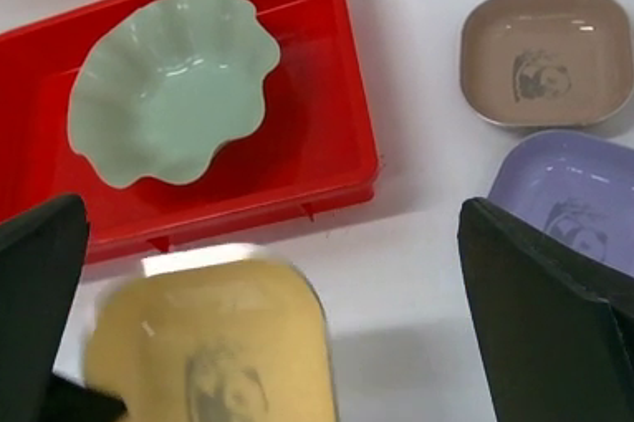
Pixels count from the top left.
Q1. Would the scalloped plate located at (168, 90) make it through a 0.5 m-wide passage? Answer yes or no.
A1. Yes

Q2. Which is the far one, the scalloped plate located at (168, 90) or the yellow plate located at (216, 359)?
A2. scalloped plate

Q3. Compute the depth of the lavender plate located at (608, 199) in camera coordinates. Report lengths in metres.
A3. 0.520

